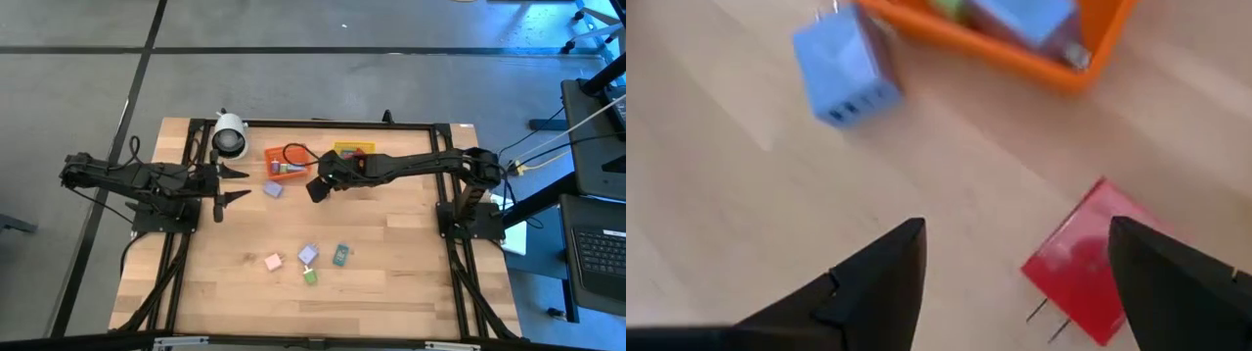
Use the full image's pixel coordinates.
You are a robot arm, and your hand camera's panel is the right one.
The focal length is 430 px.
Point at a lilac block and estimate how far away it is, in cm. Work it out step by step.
Location: (847, 60)
Opposite edges: (826, 12), (862, 119)
Apparent size = sqrt((862 - 826)^2 + (119 - 12)^2) = 113 px
Real size: about 6.3 cm
Distance = focal length * real size / apparent size = 430 * 6.3 / 113 = 24.0 cm
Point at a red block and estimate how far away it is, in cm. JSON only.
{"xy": [1093, 264], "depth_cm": 17.9}
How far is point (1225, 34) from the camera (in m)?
0.212
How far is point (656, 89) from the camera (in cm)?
30.6
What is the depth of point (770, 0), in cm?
29.7
